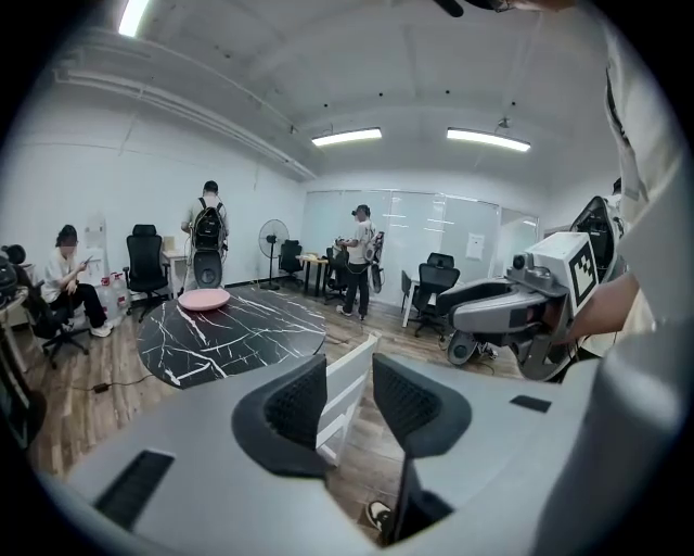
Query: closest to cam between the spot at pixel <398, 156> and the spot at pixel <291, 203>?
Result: The spot at pixel <398, 156>
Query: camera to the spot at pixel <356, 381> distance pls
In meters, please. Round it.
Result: About 0.4 meters
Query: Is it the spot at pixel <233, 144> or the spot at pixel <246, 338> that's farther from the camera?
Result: The spot at pixel <233, 144>
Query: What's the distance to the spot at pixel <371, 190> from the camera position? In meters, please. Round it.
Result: About 3.2 meters
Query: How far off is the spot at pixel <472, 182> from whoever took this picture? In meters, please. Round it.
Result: About 2.5 meters
